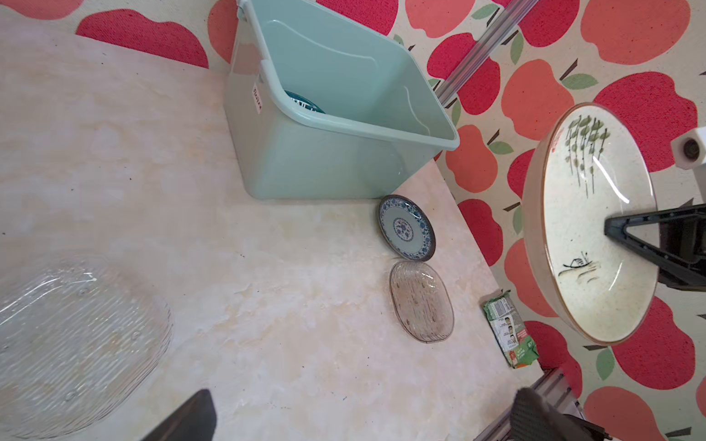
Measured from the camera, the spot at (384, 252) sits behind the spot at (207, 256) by 177 mm.
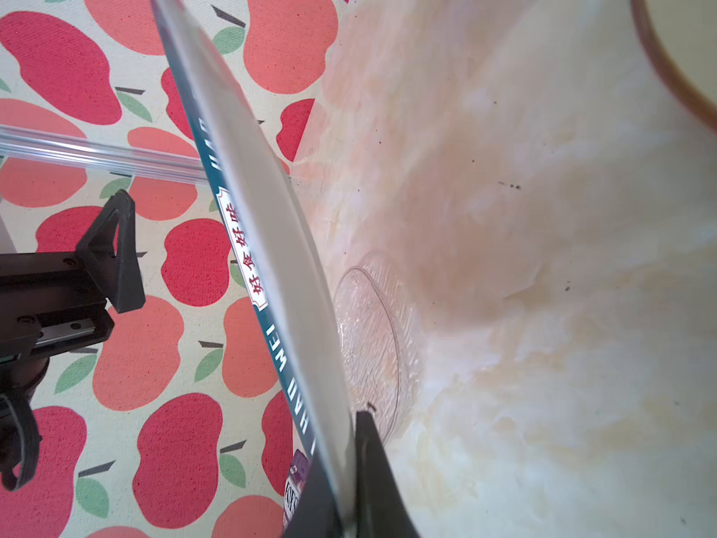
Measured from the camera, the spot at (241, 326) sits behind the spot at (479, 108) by 448 mm.
